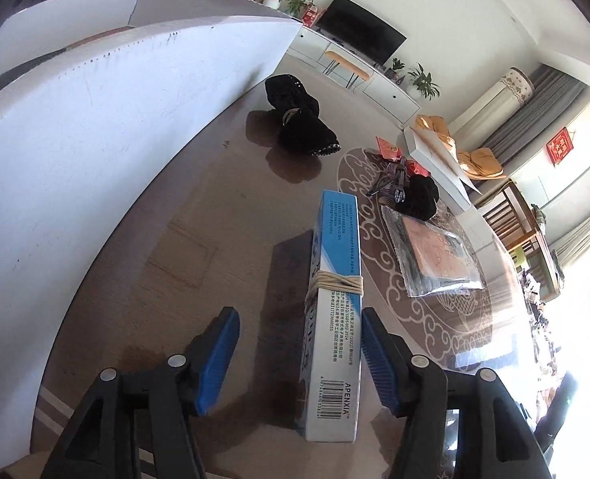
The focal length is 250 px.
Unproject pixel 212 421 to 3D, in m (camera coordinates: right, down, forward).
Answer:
(-0.040, 0.089, 0.093)

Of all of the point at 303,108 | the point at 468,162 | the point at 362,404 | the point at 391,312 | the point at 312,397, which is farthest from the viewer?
the point at 468,162

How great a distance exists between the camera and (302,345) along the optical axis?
0.138 metres

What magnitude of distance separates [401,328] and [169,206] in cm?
20.0

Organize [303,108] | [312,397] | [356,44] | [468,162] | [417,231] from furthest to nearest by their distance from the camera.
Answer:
[356,44] → [468,162] → [417,231] → [303,108] → [312,397]

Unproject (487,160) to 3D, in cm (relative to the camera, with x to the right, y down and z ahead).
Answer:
(184.2, -77.8, 176.7)

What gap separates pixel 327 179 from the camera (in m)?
0.240

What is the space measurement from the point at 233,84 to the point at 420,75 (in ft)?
9.575

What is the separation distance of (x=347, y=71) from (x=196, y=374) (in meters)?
2.831

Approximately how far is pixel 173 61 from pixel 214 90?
8.5 centimetres

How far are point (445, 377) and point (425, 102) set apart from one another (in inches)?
123.69

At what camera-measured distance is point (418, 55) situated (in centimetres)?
193.7

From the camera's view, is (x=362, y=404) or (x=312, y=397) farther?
(x=362, y=404)

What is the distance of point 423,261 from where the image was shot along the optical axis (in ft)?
0.775

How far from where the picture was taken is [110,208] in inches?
3.87

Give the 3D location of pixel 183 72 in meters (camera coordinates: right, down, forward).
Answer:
(-0.054, -0.083, 0.093)

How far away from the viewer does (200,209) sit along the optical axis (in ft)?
0.497

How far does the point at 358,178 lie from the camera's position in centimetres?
27.6

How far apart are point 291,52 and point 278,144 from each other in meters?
2.774

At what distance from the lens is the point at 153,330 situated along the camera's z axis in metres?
0.102

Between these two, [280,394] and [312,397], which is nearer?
[312,397]

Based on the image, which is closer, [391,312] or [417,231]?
[391,312]

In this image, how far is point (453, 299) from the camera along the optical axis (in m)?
0.262
